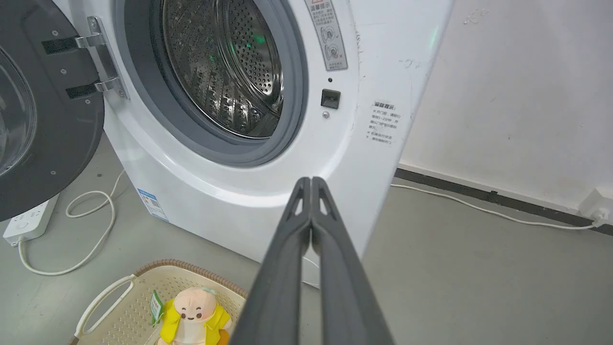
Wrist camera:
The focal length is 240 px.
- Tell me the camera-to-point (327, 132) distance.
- 334 mm.
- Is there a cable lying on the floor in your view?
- Yes, there is.
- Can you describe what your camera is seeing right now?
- A white front-loading machine with its round door open stands on a grey floor, with a basket holding a soft toy in front of it and my gripper's dark fingers in the foreground.
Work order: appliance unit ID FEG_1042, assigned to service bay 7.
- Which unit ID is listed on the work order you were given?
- FEG_1042
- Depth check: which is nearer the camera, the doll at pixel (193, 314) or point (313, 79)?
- Point (313, 79).
